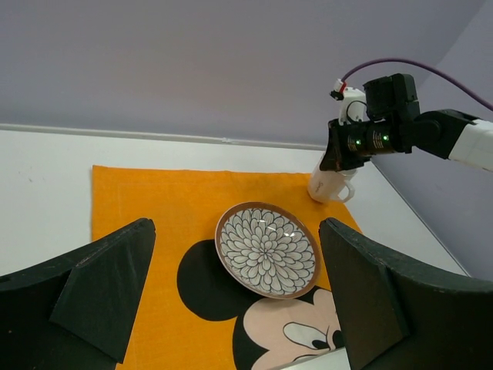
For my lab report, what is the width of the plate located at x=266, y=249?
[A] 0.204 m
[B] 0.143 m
A
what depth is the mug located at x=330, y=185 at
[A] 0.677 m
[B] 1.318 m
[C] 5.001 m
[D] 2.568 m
A
